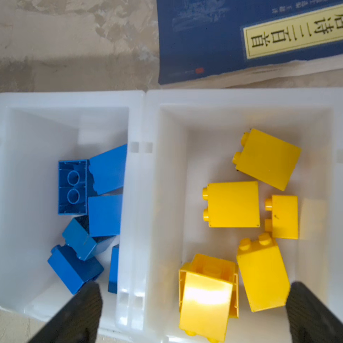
How far must the end effector travel sideways and vertically to aim directly at the book at (225,8)? Roughly is fine. -> Slide 3 cm right and 11 cm up.
Along the approach axis only, how far from the fingertips to the book at (225,8)? Roughly is fine. -> It's 19 cm.
